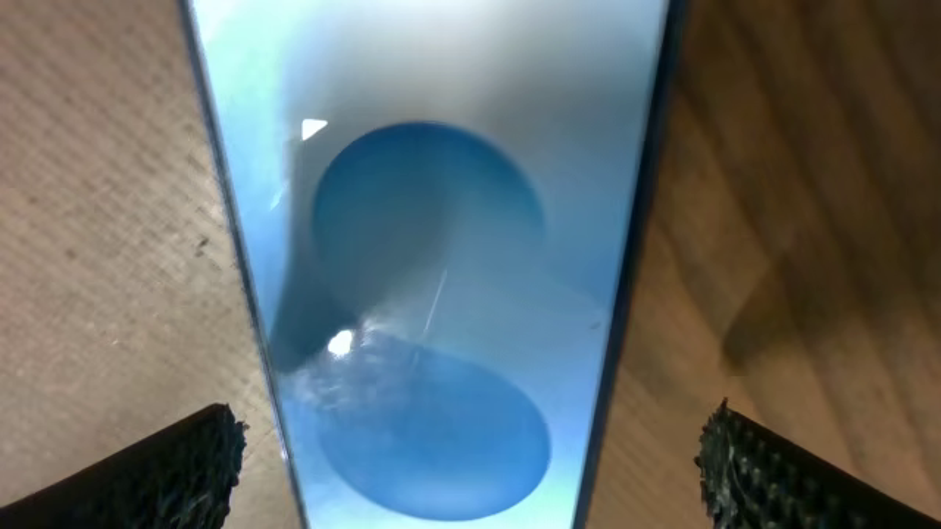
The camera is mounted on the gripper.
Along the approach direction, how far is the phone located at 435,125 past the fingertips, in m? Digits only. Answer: 0.01
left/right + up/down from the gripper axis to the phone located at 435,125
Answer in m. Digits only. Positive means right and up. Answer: [-0.01, 0.06]
